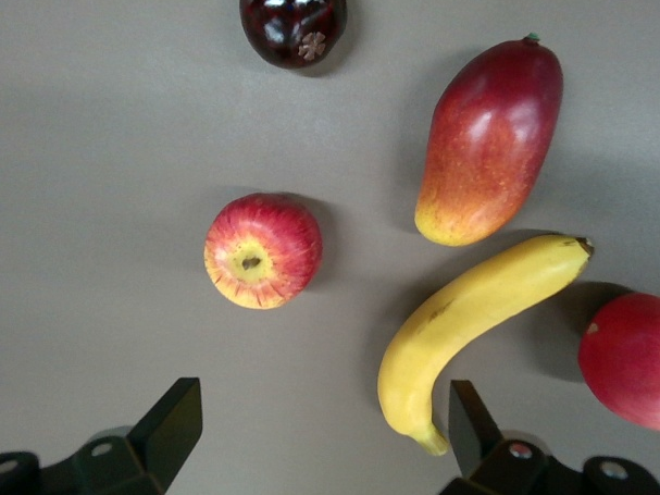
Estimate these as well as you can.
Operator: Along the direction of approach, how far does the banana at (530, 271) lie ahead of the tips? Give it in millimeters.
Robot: 95 millimeters
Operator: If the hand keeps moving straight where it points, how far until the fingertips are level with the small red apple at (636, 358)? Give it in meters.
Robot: 0.066 meters
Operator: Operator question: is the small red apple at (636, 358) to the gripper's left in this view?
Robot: no
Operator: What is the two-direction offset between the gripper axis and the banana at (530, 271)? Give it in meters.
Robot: 0.119 meters right, then 0.037 meters up
